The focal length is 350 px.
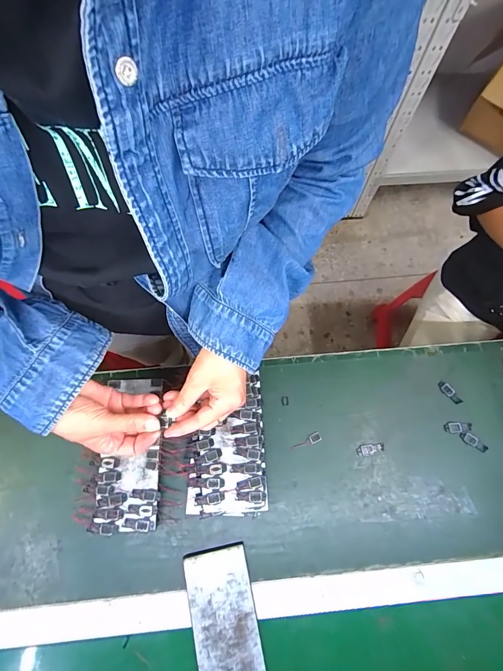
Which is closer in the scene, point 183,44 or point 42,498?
point 183,44

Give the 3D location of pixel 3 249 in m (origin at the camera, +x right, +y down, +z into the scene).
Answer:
(-0.181, -0.062, 0.253)

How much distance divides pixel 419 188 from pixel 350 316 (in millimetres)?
625

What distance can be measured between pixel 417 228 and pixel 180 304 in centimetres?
134.7

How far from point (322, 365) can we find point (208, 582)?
0.335 m

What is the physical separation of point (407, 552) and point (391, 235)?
1256 mm

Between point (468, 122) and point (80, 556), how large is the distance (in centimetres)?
163.1

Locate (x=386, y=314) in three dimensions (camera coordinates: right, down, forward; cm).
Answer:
(47.6, -7.4, 122.7)

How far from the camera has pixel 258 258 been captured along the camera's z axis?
37.6cm

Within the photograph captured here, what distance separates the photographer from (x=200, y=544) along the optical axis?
0.470 metres

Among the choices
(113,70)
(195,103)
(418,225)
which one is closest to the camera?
(113,70)

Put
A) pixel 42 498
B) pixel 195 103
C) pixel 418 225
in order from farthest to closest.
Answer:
pixel 418 225 > pixel 42 498 > pixel 195 103

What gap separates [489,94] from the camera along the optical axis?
1.082m

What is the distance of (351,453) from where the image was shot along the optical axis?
0.512 m

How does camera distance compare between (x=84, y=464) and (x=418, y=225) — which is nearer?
(x=84, y=464)

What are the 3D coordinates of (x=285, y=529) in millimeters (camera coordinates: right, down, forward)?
(46, 266, 478)

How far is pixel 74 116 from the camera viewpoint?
0.171 meters

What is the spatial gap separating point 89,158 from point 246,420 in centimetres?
36.3

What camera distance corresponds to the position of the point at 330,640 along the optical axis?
44.1cm

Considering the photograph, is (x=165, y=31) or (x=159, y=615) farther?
(x=159, y=615)

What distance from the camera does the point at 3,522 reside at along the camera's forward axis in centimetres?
47.4

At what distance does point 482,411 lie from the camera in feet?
1.721

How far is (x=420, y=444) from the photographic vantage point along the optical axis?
51.7cm
